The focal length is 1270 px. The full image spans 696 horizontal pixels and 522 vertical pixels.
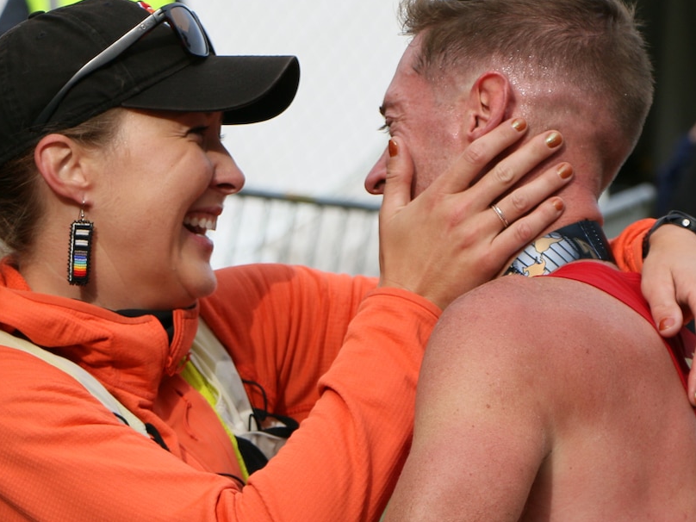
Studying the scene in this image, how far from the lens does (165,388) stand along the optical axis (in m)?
2.15

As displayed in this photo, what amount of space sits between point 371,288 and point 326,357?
0.17m

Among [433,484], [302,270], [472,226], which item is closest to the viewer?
[433,484]

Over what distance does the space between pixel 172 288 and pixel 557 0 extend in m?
0.78

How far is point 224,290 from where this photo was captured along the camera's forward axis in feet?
8.08

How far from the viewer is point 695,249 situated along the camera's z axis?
78.7 inches

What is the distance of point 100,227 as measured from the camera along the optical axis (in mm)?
2089

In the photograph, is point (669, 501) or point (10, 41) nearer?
point (669, 501)

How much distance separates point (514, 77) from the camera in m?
1.96

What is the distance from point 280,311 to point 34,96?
71 cm

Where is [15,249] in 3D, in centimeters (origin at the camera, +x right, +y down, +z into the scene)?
(-57, -2, 217)

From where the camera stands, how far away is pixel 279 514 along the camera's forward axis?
167cm

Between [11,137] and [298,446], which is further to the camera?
[11,137]

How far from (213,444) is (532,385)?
0.68 meters

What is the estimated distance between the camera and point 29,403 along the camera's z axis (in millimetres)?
1755

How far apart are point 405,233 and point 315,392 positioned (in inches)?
27.9

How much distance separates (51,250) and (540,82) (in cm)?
84

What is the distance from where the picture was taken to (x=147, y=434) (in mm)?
1901

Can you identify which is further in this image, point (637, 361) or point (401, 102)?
point (401, 102)

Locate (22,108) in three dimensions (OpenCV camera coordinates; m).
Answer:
(-0.52, -0.24, 2.02)

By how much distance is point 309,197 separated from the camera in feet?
17.2

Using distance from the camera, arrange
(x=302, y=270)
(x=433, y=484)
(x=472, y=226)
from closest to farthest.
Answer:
(x=433, y=484), (x=472, y=226), (x=302, y=270)

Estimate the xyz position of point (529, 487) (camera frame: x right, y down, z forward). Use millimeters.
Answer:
(224, 281, 1561)
